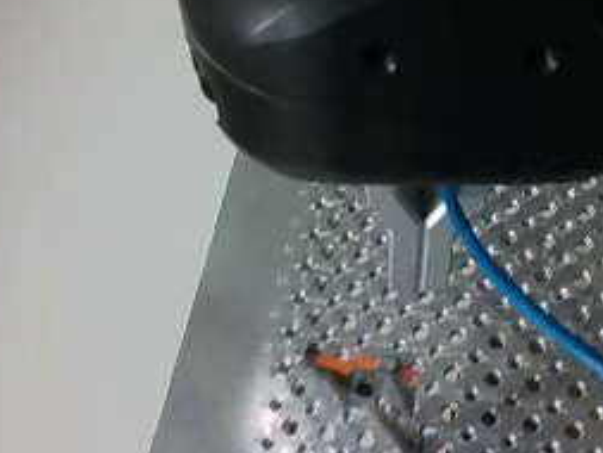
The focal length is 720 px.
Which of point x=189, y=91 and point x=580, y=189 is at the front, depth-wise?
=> point x=580, y=189
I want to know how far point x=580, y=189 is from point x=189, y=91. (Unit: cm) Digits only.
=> 26.8
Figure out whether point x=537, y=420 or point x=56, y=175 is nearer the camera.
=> point x=537, y=420
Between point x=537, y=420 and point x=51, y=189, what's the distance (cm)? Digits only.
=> 33.6
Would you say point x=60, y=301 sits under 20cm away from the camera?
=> nope
